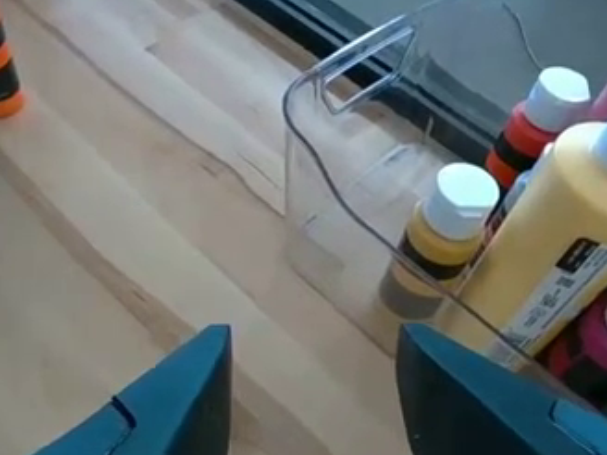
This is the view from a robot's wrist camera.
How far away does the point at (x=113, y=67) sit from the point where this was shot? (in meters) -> I'd say 0.431m.
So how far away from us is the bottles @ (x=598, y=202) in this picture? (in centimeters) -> It's 21.4cm away.
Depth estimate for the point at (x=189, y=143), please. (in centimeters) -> About 39.5cm from the camera.
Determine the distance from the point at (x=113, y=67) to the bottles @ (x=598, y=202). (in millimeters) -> Just about 341mm.
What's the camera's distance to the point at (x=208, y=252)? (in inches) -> It's roughly 13.5in from the lens.
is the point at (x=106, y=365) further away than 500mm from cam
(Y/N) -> N
